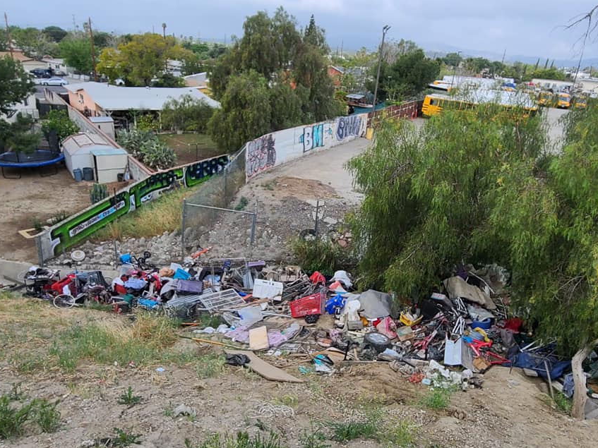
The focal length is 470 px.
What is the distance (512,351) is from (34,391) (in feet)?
26.6

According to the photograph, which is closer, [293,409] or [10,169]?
[293,409]

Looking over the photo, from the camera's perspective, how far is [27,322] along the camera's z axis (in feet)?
32.0

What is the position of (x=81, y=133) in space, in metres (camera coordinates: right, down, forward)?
(-11.79, -4.90, 25.84)

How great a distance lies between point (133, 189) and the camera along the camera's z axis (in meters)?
18.6

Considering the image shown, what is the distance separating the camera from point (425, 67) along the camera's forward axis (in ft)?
150

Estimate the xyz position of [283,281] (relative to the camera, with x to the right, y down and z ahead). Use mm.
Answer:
(-413, 1527, 12682)

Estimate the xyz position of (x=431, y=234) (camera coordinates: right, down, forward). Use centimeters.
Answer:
(274, 22, 984)

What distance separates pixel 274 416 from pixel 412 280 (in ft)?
16.1

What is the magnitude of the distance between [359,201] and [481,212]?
10.2 metres

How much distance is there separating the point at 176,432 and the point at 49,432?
1364mm

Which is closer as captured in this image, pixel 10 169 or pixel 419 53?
pixel 10 169

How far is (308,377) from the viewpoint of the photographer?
8.15m

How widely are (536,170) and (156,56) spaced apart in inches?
1985

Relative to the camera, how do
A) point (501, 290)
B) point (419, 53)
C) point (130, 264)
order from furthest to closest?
point (419, 53)
point (130, 264)
point (501, 290)

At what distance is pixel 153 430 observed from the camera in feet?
17.9

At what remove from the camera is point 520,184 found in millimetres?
7792

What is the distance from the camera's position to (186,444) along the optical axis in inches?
195

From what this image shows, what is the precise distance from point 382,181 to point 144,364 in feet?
19.5

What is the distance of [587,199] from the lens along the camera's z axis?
7.04 m

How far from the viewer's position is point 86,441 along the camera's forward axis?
5108 mm

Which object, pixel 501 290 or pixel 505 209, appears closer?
pixel 505 209

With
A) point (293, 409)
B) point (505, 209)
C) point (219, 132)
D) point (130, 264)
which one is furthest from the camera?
point (219, 132)
